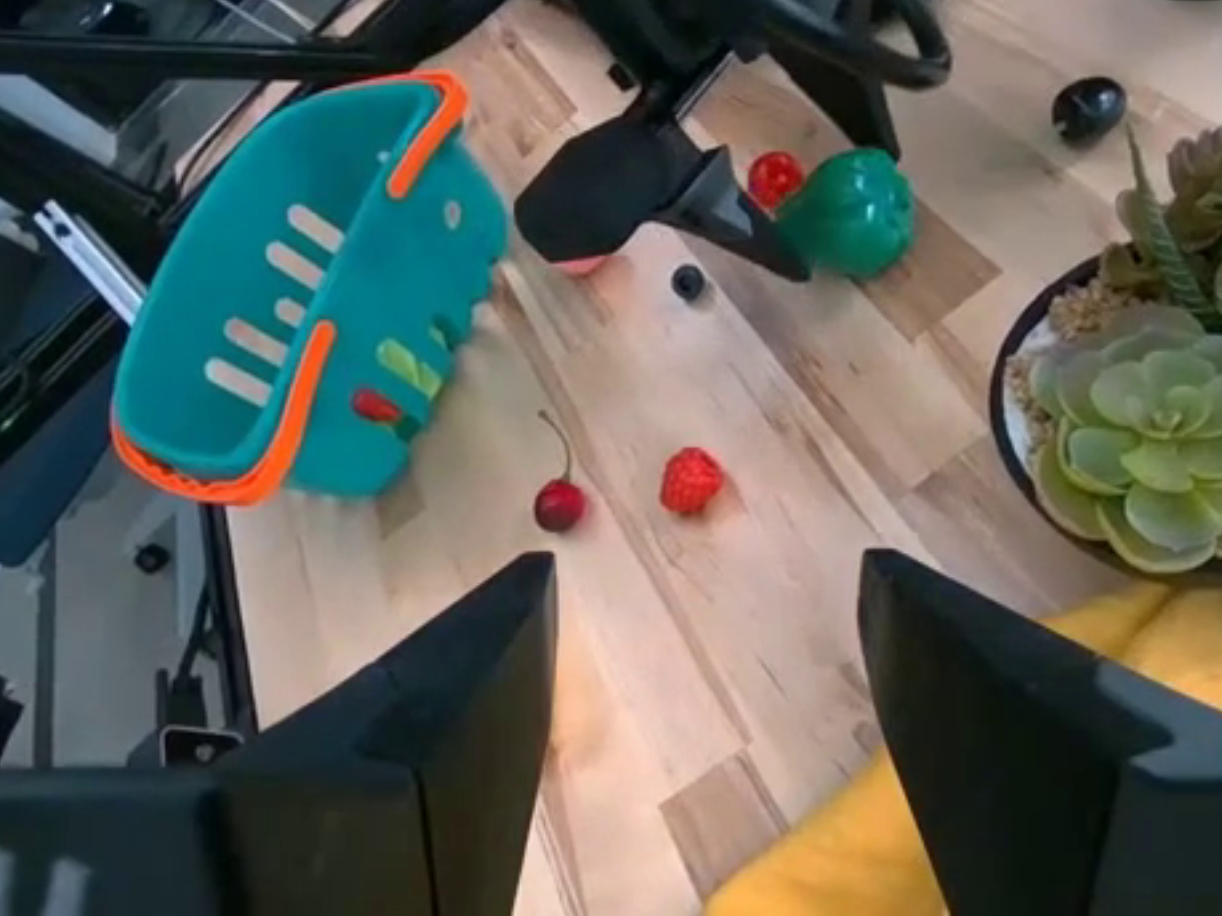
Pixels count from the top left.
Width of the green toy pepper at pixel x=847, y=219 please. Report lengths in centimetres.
Around 5 centimetres
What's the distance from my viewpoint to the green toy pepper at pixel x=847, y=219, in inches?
Around 13 inches
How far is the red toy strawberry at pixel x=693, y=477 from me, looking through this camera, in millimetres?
Around 345 millimetres
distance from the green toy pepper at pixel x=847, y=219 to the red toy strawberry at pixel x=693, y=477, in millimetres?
Around 116 millimetres
